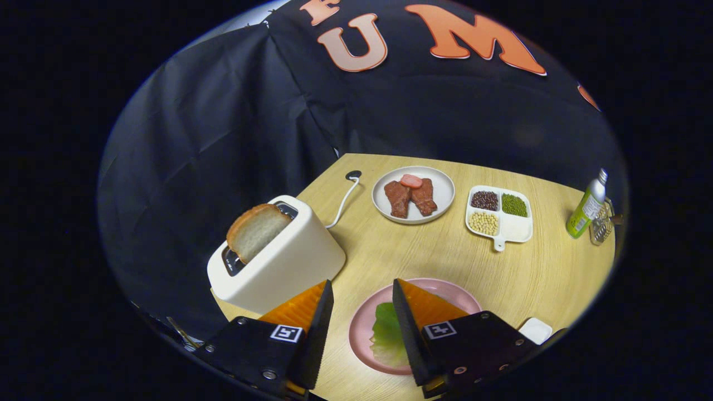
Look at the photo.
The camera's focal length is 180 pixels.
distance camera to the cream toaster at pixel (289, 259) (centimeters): 22.7
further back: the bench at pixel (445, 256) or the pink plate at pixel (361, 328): bench
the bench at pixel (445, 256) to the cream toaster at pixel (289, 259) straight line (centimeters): 26.9
